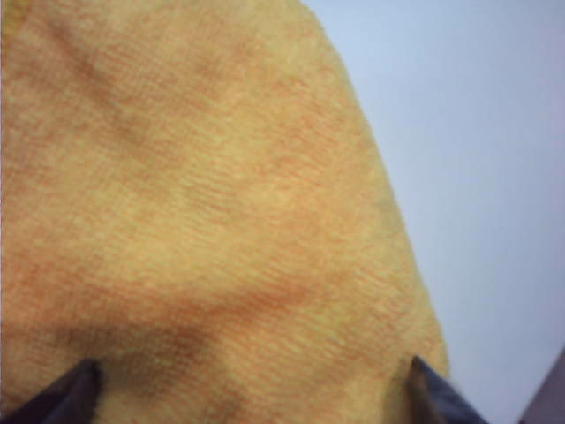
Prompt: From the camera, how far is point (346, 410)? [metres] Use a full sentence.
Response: From the lens, point (346, 410) is about 0.095 metres away.

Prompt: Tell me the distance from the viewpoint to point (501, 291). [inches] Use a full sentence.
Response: Point (501, 291) appears at a camera distance of 5.7 inches.

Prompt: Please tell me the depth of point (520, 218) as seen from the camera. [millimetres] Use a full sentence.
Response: Relative to the camera, point (520, 218) sits at a depth of 159 millimetres.

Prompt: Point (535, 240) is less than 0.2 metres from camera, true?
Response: yes

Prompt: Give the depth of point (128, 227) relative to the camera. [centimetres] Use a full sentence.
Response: In this image, the depth of point (128, 227) is roughly 9.8 centimetres.

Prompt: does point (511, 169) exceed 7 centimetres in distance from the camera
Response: yes

